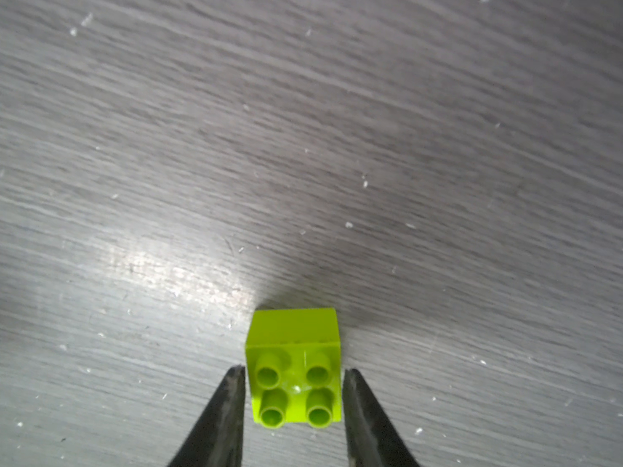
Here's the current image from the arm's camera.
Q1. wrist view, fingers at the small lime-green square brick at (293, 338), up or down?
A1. up

